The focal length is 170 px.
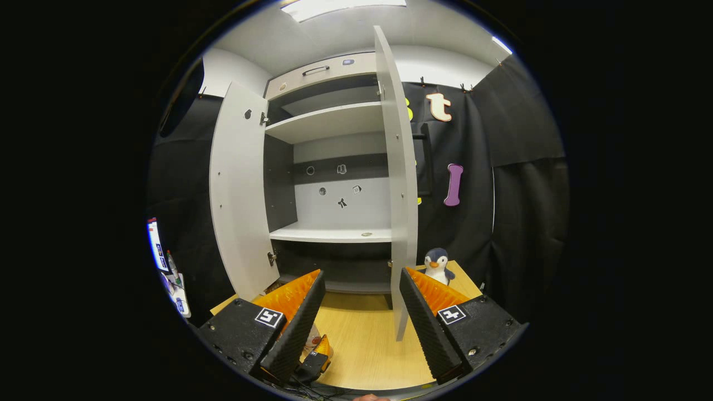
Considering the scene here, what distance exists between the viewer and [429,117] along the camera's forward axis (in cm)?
79.0

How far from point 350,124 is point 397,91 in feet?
1.493

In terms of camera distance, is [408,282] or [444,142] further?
[444,142]

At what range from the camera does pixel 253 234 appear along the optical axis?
53.7 cm

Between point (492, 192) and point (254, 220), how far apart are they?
1.327 metres

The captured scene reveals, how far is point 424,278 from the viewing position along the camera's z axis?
0.406ft

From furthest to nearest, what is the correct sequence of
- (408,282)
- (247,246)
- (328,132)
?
(328,132) → (247,246) → (408,282)

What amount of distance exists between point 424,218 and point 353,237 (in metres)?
0.541

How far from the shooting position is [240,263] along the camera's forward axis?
0.447 meters

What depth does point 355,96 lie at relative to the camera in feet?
1.822

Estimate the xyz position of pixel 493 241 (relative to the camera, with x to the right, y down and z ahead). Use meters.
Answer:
(0.967, 0.222, 0.861)

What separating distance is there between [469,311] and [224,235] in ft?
1.896

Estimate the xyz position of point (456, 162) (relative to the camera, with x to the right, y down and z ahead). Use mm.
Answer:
(597, -351, 829)

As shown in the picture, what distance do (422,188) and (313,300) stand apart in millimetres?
886

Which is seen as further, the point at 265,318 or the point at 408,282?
the point at 408,282

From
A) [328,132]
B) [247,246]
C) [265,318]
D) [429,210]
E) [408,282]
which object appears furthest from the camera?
[429,210]

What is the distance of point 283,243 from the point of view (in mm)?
725

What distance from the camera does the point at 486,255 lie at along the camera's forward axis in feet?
2.951

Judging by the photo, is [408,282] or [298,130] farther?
[298,130]

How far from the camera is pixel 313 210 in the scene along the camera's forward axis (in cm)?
85.7

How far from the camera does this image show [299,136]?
2.181 feet

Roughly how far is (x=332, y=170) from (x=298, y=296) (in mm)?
770

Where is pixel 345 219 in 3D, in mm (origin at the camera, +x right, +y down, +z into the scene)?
(-55, 29, 833)
